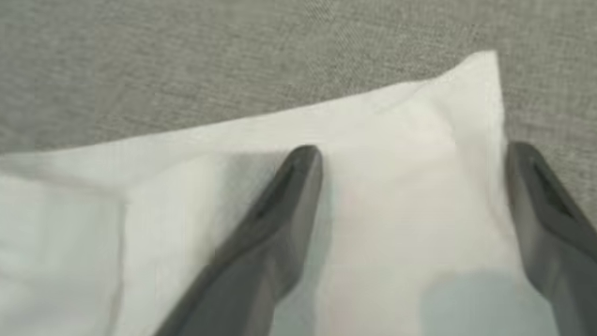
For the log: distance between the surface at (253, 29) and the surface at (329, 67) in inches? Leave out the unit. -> 1.0
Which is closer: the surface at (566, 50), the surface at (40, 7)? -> surface at (566, 50)
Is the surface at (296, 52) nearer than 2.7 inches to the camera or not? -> No
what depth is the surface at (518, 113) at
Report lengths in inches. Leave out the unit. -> 3.9
